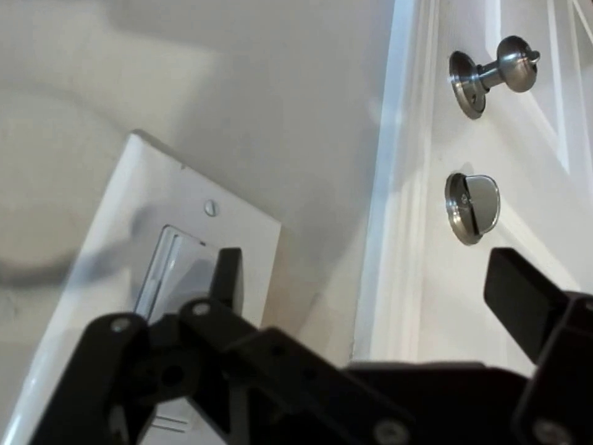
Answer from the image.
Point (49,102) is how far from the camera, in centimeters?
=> About 15.1cm
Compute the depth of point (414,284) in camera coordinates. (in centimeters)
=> About 28.2cm
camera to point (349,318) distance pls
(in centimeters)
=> About 24.0cm
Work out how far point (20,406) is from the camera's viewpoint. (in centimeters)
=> About 12.6cm
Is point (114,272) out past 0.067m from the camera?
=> Yes
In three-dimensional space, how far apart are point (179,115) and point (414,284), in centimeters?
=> About 17.4cm
